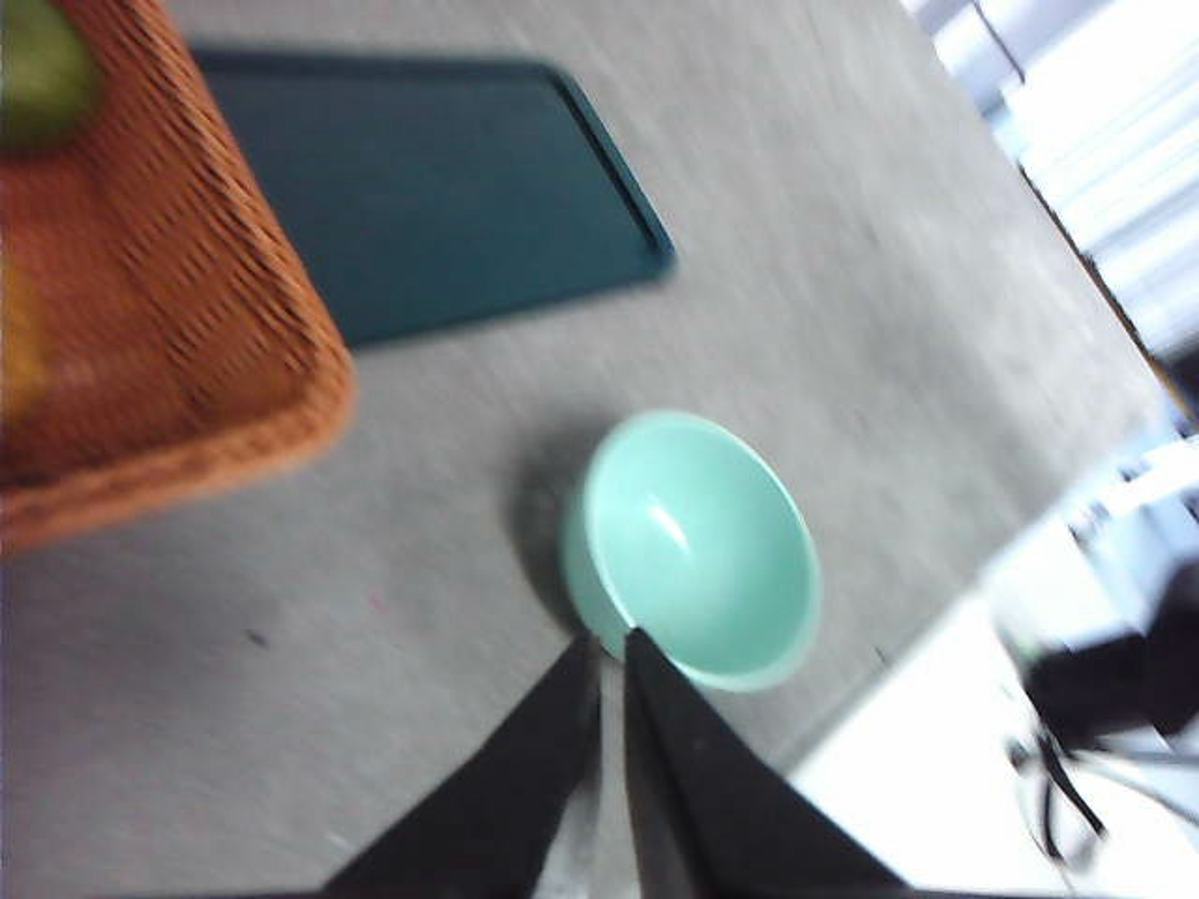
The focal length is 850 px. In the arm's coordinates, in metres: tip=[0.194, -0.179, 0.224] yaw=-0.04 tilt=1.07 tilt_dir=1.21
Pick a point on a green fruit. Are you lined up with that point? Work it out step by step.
Green fruit: pixel (47, 66)
Spot straight below the gripper: (287, 877)
Error right in the image ≈ -0.145 m
Error up in the image ≈ 0.219 m
Image right, in the arm's axes = (cos(yaw), sin(yaw)) = (cos(-0.04), sin(-0.04)) = (0.999, -0.040)
Image up, in the arm's axes = (-sin(yaw), cos(yaw)) = (0.040, 0.999)
Move = error right × image right + error up × image up = -0.145 × (0.999, -0.040) + 0.219 × (0.040, 0.999) = (-0.136, 0.225) m
Target = tip + move = (0.194, -0.179) + (-0.136, 0.225) = (0.058, 0.046) m
Distance to move = √((-0.136)² + 0.225²) = 0.263 m
Lined up (within 0.02 m)? 0.263 ≥ 0.02, so no
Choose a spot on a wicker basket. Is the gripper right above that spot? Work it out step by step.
Wicker basket: pixel (201, 375)
Spot straight below the gripper: (287, 877)
Error right in the image ≈ -0.071 m
Error up in the image ≈ 0.151 m
Image right, in the arm's axes = (cos(yaw), sin(yaw)) = (cos(-0.04), sin(-0.04)) = (0.999, -0.040)
Image up, in the arm's axes = (-sin(yaw), cos(yaw)) = (0.040, 0.999)
Move = error right × image right + error up × image up = -0.071 × (0.999, -0.040) + 0.151 × (0.040, 0.999) = (-0.065, 0.154) m
Target = tip + move = (0.194, -0.179) + (-0.065, 0.154) = (0.129, -0.025) m
Distance to move = √((-0.065)² + 0.154²) = 0.167 m
Lined up (within 0.02 m)? 0.167 ≥ 0.02, so no
